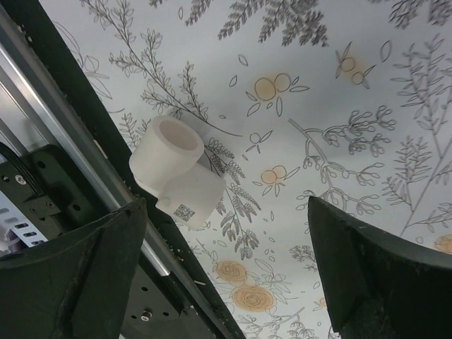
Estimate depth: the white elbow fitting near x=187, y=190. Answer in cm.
15.6

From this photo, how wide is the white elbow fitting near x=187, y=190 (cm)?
5.5

